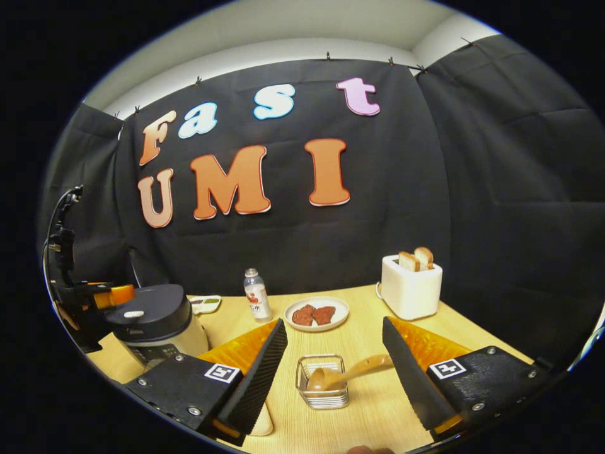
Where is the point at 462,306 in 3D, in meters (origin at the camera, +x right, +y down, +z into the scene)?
(0.687, 0.399, 0.612)

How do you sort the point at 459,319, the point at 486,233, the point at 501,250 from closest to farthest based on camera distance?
the point at 459,319 → the point at 501,250 → the point at 486,233

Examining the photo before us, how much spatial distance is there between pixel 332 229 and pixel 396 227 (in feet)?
0.866

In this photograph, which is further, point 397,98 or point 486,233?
point 397,98

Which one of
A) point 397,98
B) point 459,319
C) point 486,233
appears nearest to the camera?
point 459,319

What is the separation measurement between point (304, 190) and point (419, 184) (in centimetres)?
48.6

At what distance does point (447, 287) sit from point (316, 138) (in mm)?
950

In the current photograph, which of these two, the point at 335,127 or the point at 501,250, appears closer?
the point at 501,250

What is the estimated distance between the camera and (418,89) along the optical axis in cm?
67.8

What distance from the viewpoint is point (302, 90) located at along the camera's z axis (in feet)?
2.329

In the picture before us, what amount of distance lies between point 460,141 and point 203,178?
1.110 metres

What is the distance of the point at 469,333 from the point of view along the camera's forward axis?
287 mm

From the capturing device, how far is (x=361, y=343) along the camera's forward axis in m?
0.380

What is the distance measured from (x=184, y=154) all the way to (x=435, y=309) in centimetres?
115.4

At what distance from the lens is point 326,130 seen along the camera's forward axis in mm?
727

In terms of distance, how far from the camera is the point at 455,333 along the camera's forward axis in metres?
0.310

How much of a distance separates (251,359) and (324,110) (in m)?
0.902

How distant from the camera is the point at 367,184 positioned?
745mm

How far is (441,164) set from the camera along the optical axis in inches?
28.12

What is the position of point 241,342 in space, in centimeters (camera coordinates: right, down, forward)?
(-4.1, 8.1, 10.4)

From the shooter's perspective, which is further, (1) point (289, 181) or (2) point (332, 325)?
(1) point (289, 181)

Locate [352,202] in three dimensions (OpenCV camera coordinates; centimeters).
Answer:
(19.1, -11.0, 75.4)

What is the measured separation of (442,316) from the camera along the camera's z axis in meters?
0.401
